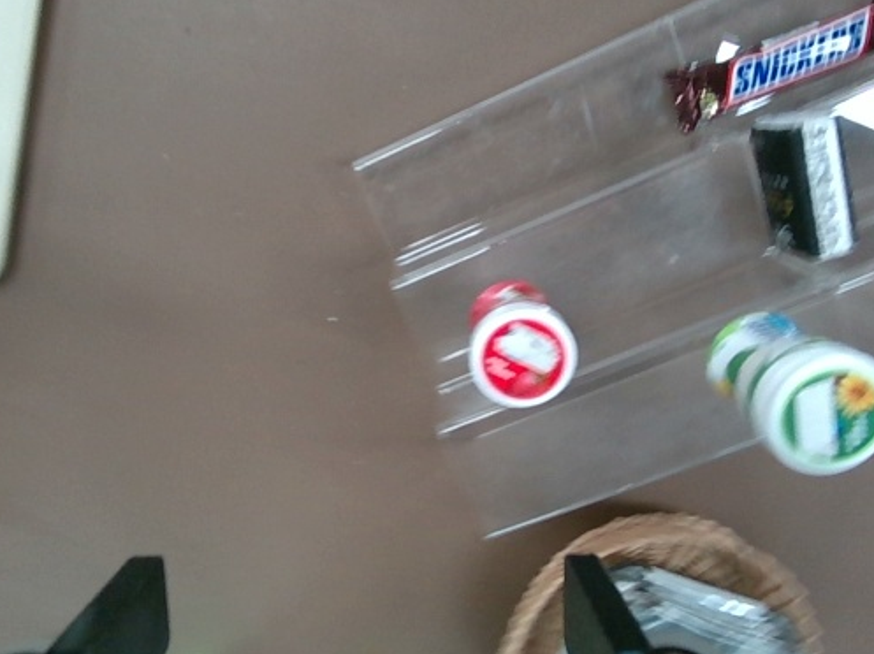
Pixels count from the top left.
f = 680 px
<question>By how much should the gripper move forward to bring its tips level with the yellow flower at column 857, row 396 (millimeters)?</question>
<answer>136 mm.</answer>
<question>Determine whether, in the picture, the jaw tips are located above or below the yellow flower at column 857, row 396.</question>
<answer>Below.</answer>
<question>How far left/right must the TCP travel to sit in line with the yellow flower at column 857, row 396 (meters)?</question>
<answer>0.20 m to the right.</answer>
